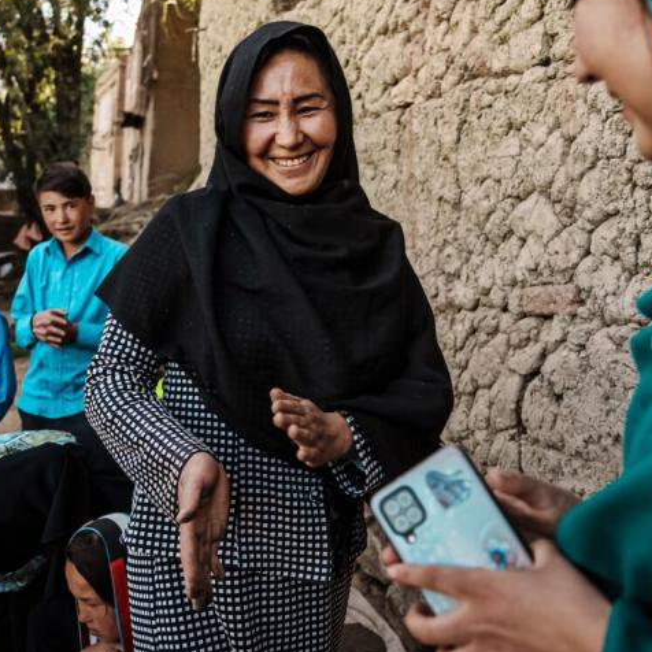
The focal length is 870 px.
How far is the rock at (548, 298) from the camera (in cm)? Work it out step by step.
Opposite edges: (508, 301), (579, 300)
True size ~ 21.6 cm
Size in the image = sqrt((579 - 508)**2 + (301 - 300)**2) = 71 px
Depth = focal length * true size / size in the image = 870 * 21.6 / 71 = 264.7 cm
